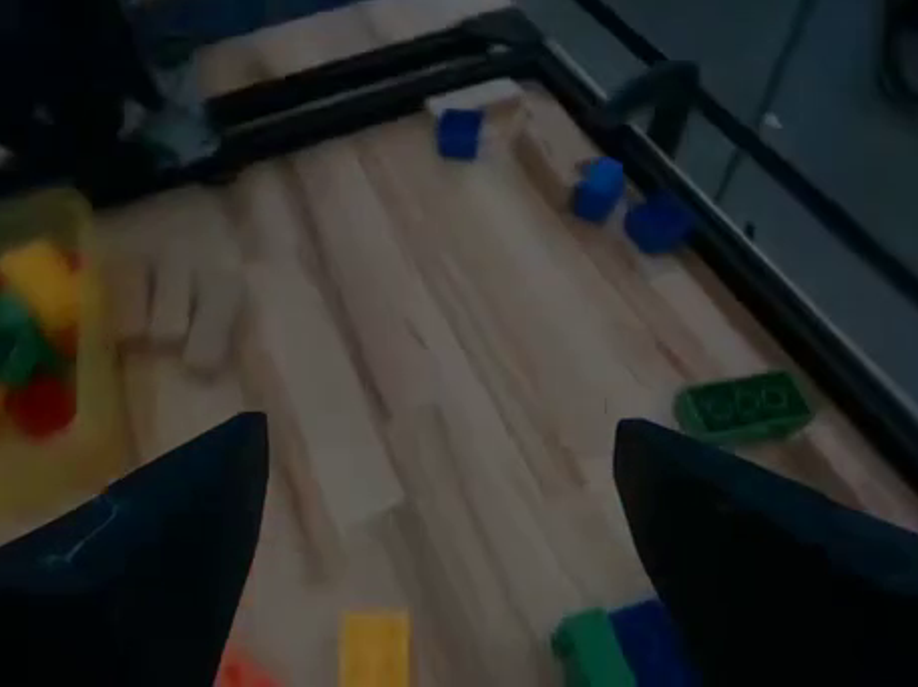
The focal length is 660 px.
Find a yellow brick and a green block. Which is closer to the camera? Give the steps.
Yellow brick: pixel (35, 274), depth ≈ 40.5 cm
Green block: pixel (750, 408), depth ≈ 36.0 cm
Comparison: 36.0 < 40.5
Closer: green block
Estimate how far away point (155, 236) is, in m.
0.488
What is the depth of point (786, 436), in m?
0.360
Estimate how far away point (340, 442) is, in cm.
38.4
